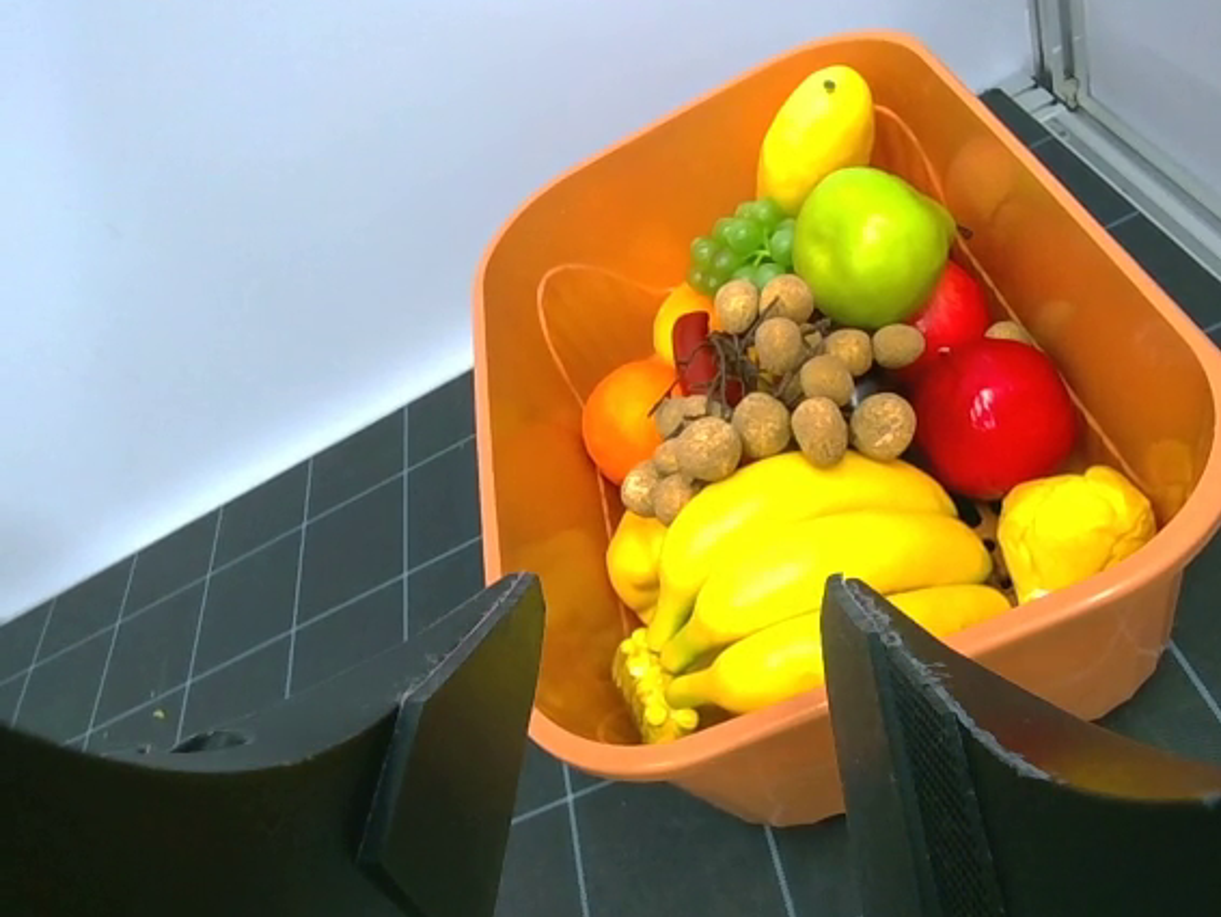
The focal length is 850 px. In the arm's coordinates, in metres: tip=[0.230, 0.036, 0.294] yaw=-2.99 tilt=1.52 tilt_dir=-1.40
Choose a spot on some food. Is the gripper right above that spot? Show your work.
Food: at (874, 238)
Where the gripper would land: (969, 911)
Gap right in the image ≈ 0.033 m (measured parallel to the ground, though from here the point appears left of the landing spot)
Gap up in the image ≈ 0.242 m
Image right, in the arm's axes = (cos(yaw), sin(yaw)) = (cos(-2.99), sin(-2.99)) = (-0.989, -0.151)
Image up, in the arm's axes = (-sin(yaw), cos(yaw)) = (0.151, -0.989)
Move = gap right · image right + gap up · image up = 0.033 · (-0.989, -0.151) + 0.242 · (0.151, -0.989) = (0.004, -0.244) m
Goal = tip + move = (0.230, 0.036) + (0.004, -0.244) = (0.234, -0.208) m
Distance to move = √(0.004² + (-0.244)²) = 0.244 m
Lined up (within 0.02 m)? 0.244 ≥ 0.02, so no
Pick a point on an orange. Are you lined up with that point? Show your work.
Orange: at (620, 436)
Where the gripper would land: (969, 911)
Gap right in the image ≈ -0.130 m
Gap up in the image ≈ 0.236 m
Image right, in the arm's axes = (cos(yaw), sin(yaw)) = (cos(-2.99), sin(-2.99)) = (-0.989, -0.151)
Image up, in the arm's axes = (-sin(yaw), cos(yaw)) = (0.151, -0.989)
Move = gap right · image right + gap up · image up = -0.130 · (-0.989, -0.151) + 0.236 · (0.151, -0.989) = (0.164, -0.214) m
Goal = tip + move = (0.230, 0.036) + (0.164, -0.214) = (0.394, -0.178) m
Distance to move = √(0.164² + (-0.214)²) = 0.270 m
Lined up (within 0.02 m)? 0.270 ≥ 0.02, so no
